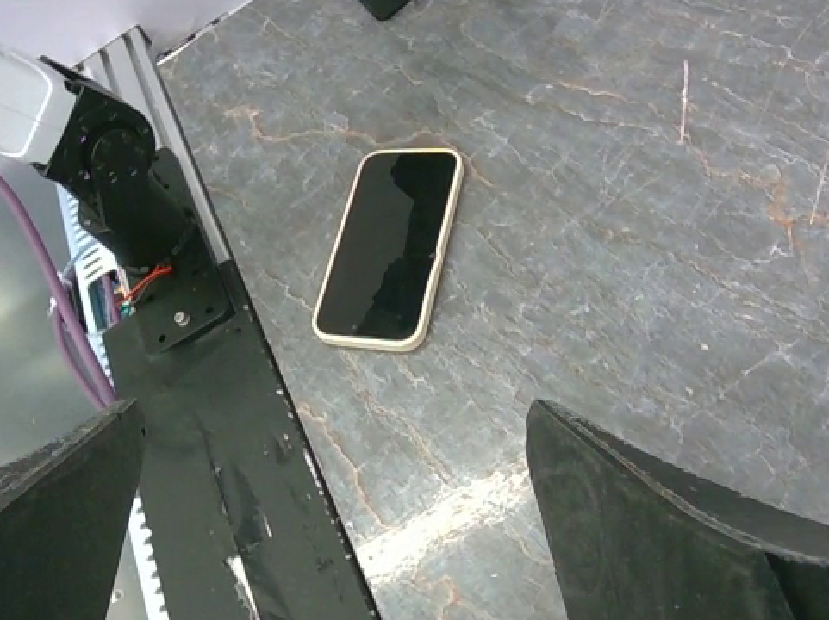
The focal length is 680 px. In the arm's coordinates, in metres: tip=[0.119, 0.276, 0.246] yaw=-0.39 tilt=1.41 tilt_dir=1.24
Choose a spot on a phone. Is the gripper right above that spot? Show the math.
Phone: at (390, 245)
Where the gripper would land: (504, 586)
Error right in the picture ≈ -0.044 m
Error up in the picture ≈ 0.213 m
Picture right, in the arm's axes = (cos(yaw), sin(yaw)) = (cos(-0.39), sin(-0.39)) = (0.925, -0.380)
Picture up, in the arm's axes = (-sin(yaw), cos(yaw)) = (0.380, 0.925)
Move = error right · picture right + error up · picture up = -0.044 · (0.925, -0.380) + 0.213 · (0.380, 0.925) = (0.040, 0.214) m
Goal = tip + move = (0.119, 0.276) + (0.040, 0.214) = (0.159, 0.490) m
Distance to move = √(0.040² + 0.214²) = 0.218 m
Lined up (within 0.02 m)? 0.218 ≥ 0.02, so no
